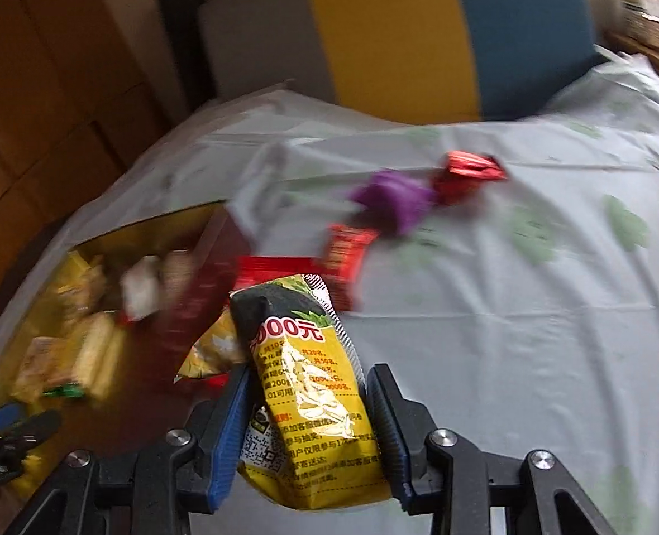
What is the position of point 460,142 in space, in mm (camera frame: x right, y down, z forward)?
(141, -133, 331)

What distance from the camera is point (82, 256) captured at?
36.3 centimetres

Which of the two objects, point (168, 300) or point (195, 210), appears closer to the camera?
point (168, 300)

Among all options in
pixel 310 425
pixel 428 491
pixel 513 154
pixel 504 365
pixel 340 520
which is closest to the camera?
pixel 428 491

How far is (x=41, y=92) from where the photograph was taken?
2.423 ft

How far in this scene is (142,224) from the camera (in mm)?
310

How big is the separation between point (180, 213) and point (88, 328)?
0.143 meters

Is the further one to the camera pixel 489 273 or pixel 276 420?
pixel 489 273

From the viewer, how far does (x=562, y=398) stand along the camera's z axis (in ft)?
0.465

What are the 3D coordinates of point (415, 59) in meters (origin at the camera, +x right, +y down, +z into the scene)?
(0.223, -0.522, 0.731)

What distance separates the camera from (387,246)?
0.255 meters

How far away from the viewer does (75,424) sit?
0.207 metres

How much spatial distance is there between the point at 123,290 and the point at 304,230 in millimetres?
185

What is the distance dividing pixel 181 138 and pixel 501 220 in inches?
27.98

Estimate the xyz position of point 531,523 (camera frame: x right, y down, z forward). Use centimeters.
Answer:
(4.5, 5.5, 4.9)

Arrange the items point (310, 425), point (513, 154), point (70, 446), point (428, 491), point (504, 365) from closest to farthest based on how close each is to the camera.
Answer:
point (428, 491), point (310, 425), point (504, 365), point (70, 446), point (513, 154)

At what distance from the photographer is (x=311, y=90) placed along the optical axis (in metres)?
0.863

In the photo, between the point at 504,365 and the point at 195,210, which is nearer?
the point at 504,365

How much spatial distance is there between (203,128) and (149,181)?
25.0 cm

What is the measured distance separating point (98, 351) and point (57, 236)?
21.38 inches

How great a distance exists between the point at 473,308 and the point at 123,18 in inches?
65.14

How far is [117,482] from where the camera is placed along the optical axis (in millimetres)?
57

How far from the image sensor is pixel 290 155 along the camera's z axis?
1.247 feet
